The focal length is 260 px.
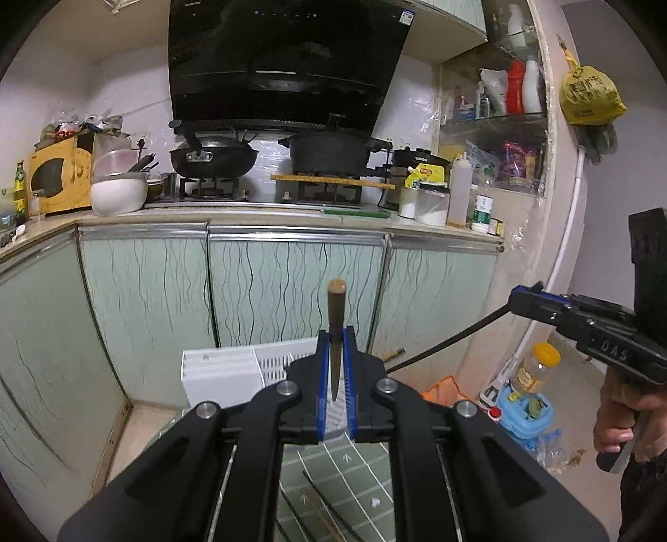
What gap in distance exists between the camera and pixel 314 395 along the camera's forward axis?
0.257 ft

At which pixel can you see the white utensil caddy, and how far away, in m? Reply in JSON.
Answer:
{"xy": [225, 373], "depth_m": 0.283}

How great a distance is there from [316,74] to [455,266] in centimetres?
85.9

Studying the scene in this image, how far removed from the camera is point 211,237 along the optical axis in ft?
1.848

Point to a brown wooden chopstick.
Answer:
[336, 317]

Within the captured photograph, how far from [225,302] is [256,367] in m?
0.375

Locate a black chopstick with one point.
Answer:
[479,325]

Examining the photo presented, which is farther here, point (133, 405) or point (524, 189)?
point (133, 405)

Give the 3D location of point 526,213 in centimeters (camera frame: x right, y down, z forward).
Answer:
(60.4, -19.5, 61.5)

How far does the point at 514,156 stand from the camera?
70.2 centimetres

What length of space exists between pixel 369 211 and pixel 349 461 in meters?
0.637

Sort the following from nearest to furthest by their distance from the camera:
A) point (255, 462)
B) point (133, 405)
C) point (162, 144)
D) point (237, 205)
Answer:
1. point (255, 462)
2. point (237, 205)
3. point (133, 405)
4. point (162, 144)

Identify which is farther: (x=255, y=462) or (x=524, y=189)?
(x=524, y=189)

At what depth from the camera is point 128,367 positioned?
0.636 metres

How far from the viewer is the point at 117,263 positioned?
1.706 feet

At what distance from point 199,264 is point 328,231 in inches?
13.19

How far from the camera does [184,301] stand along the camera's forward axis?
60.3 centimetres

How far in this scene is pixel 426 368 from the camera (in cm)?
85.6

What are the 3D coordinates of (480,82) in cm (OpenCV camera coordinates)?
(64.6, -84.5, 73.5)

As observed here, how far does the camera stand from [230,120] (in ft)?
2.932
